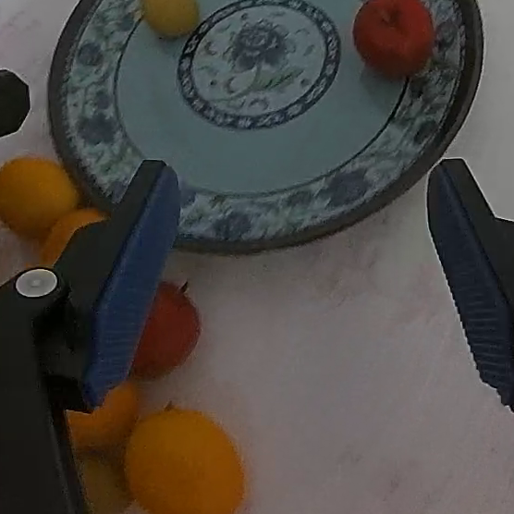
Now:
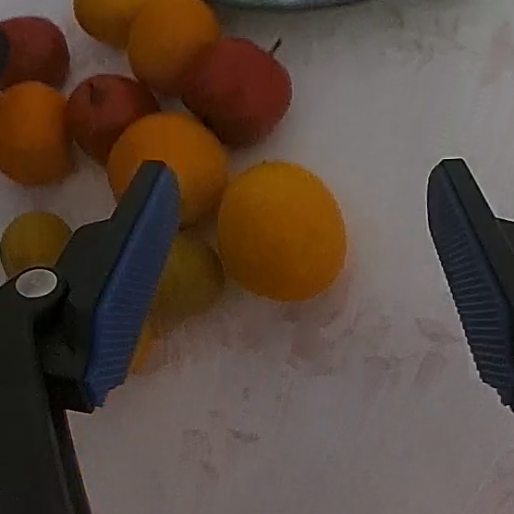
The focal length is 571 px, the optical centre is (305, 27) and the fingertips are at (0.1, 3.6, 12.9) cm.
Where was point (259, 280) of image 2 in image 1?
[163, 505]
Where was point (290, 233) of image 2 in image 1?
[193, 466]
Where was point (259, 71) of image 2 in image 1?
[169, 306]
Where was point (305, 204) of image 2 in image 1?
[208, 445]
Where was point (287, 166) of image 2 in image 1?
[192, 413]
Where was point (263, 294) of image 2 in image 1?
out of view
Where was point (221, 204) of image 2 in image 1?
[130, 436]
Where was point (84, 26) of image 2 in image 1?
[4, 220]
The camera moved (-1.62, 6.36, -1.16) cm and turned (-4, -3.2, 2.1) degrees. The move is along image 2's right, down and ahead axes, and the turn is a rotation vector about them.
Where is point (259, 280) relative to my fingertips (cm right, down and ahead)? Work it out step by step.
Same point in image 1: (163, 505)
Lens distortion: too large to triangulate
Estimated depth ≈ 13.1 cm
Right of the camera ≈ -1.1 cm
Down from the camera ≈ 6.3 cm
Offset = (right, down, depth) - fingertips = (-1.1, 6.3, 13.1) - (0.1, 3.6, 12.9) = (-1.2, 2.7, 0.2) cm
Between the fingers? no
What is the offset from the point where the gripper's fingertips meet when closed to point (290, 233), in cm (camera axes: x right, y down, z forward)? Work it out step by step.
Same point in image 1: (193, 466)
Lens distortion: too large to triangulate
Estimated depth ≈ 13.3 cm
Right of the camera ≈ -0.4 cm
Down from the camera ≈ 5.0 cm
Offset = (right, down, depth) - fingertips = (-0.4, 5.0, 13.3) - (0.1, 3.6, 12.9) = (-0.5, 1.4, 0.4) cm
Between the fingers? maybe
